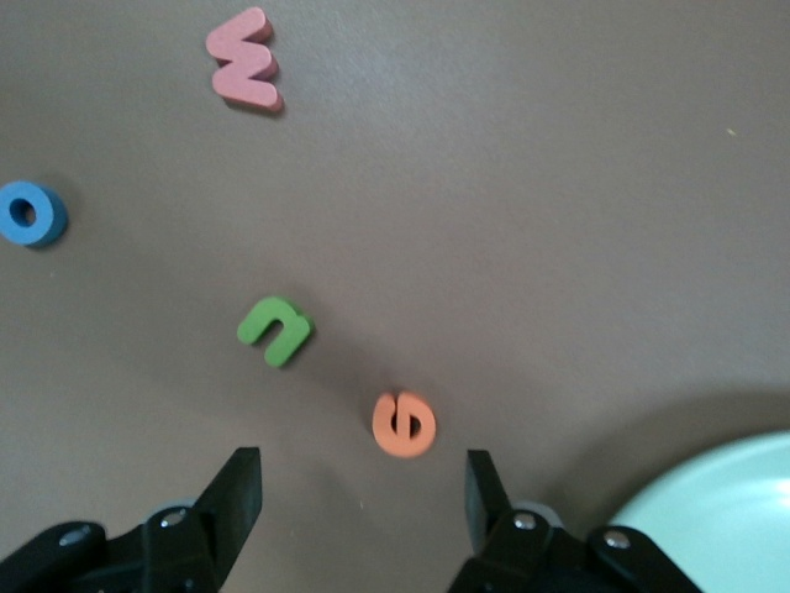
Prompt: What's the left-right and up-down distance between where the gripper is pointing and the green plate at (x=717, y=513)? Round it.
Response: 14 centimeters to the right and 3 centimeters down

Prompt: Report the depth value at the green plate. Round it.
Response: 19 centimeters

